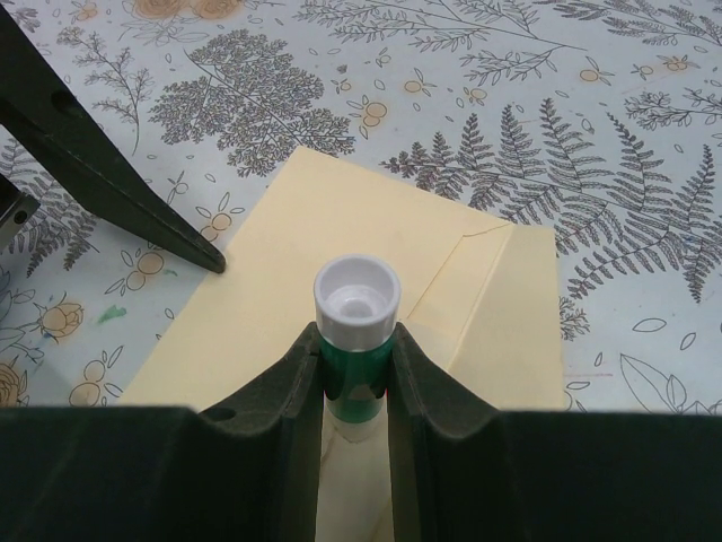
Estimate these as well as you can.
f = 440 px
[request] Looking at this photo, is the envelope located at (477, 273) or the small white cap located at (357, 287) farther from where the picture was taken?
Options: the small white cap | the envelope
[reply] the envelope
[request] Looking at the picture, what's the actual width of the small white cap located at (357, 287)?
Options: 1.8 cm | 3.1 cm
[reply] 1.8 cm
